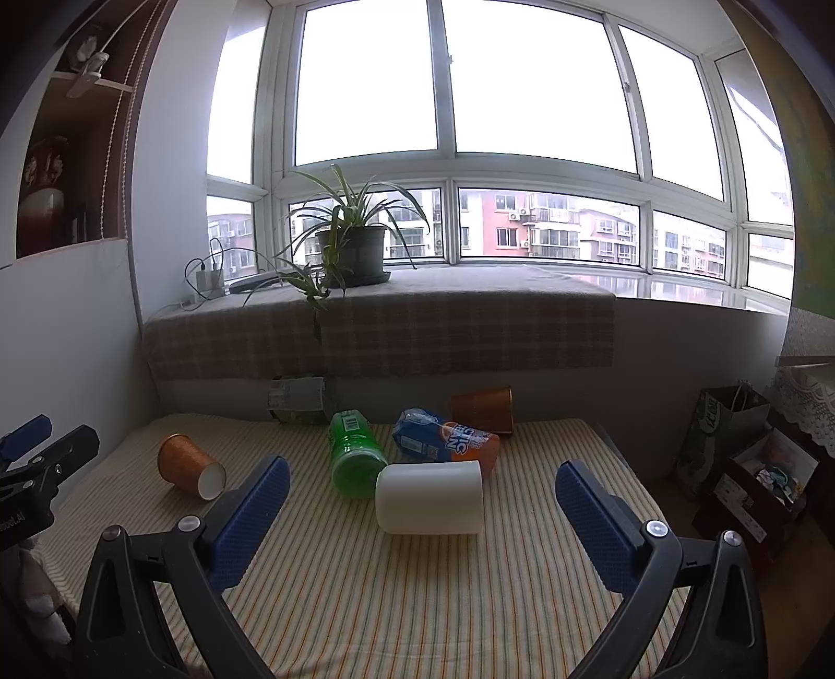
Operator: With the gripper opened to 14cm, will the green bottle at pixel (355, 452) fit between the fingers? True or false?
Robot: True.
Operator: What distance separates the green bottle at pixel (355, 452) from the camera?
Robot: 32.5cm.
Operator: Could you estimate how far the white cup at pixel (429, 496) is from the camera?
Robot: 26.6cm.
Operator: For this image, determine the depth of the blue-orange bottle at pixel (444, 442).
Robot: 36.0cm.
